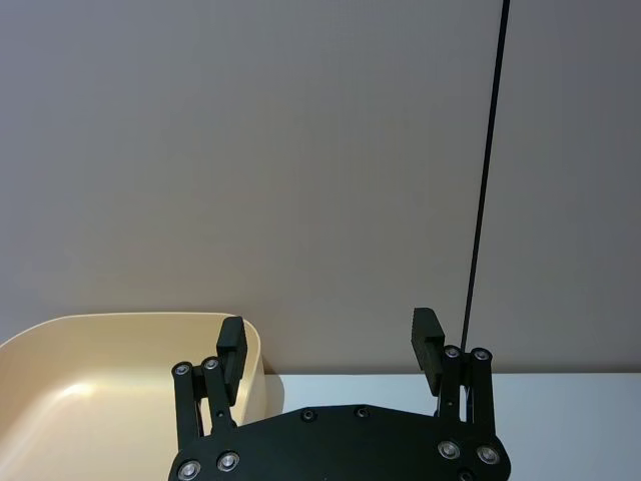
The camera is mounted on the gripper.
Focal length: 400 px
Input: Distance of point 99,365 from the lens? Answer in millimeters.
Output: 403 millimeters
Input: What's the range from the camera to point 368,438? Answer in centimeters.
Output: 11 centimeters
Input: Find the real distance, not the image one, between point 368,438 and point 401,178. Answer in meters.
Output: 0.24 meters
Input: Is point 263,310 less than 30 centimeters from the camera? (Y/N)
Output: N
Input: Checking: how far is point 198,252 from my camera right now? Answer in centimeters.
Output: 36 centimeters
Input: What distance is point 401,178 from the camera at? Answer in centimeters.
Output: 31 centimeters
